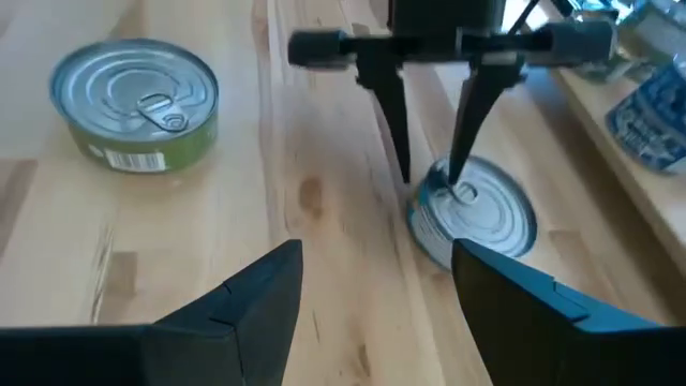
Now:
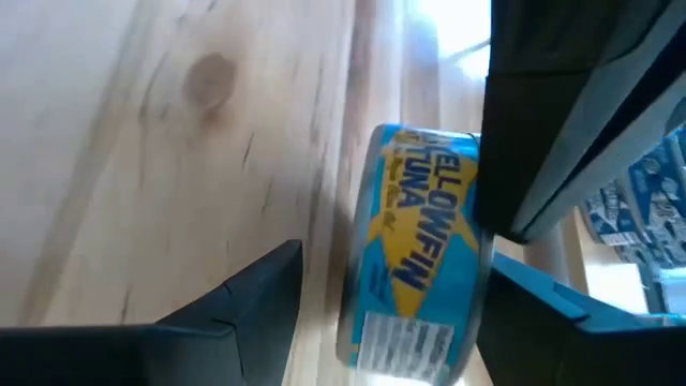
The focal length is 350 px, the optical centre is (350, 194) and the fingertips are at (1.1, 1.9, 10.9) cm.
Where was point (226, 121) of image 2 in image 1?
[325, 210]
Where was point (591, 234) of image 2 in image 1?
[650, 170]
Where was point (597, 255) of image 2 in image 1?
[680, 197]
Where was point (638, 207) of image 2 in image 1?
[679, 132]
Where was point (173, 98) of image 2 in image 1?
[296, 212]
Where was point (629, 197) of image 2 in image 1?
[665, 127]
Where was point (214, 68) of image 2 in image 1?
[309, 185]
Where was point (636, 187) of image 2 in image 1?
[665, 117]
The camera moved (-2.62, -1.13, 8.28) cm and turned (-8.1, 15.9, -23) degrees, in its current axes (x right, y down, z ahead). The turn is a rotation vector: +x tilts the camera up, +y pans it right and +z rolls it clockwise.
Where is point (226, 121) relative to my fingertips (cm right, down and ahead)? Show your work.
In image 1: (325, 210)
Lens distortion: small
Without the rotation = (325, 210) rotated by (8.1, -15.9, 23) degrees = (230, 129)
Shift in y = 129 - 121 = 8 px, too small to triangulate
Depth: about 13.6 cm
Right of the camera = (x - centre x) * depth / focal length = (226 - 350) * 13.6 / 350 = -4.8 cm
Down from the camera = (y - centre y) * depth / focal length = (121 - 194) * 13.6 / 350 = -2.8 cm
From the fingertips = (right, down, depth) - fingertips = (-4.8, -2.8, 13.6) - (1.1, 1.9, 10.9) = (-5.9, -4.7, 2.7) cm
Would the fingertips close on that exact spot? no
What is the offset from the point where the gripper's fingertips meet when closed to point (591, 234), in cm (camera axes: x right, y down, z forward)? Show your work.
In image 1: (650, 170)
Lens distortion: small
Without the rotation = (650, 170) rotated by (8.1, -15.9, 23) degrees = (510, 212)
Shift in x = 510 - 591 = -81 px
Pixels from centre = 510 - 350 = 160 px
Depth = (focal length * move right - pixels from centre * move ahead) / shift = (350 * (-2.62) - 160 * 8.28) / (-81) = (-917 - 1324.8) / (-81) = -2241.8 / (-81) = 27.7 cm
Right of the camera = (x - centre x) * depth / focal length = (591 - 350) * 27.7 / 350 = 19.1 cm
Down from the camera = (y - centre y) * depth / focal length = (234 - 194) * 27.7 / 350 = 3.2 cm
From the fingertips = (right, down, depth) - fingertips = (19.1, 3.2, 27.7) - (1.1, 1.9, 10.9) = (18.0, 1.3, 16.8) cm
Would the fingertips close on that exact spot? no
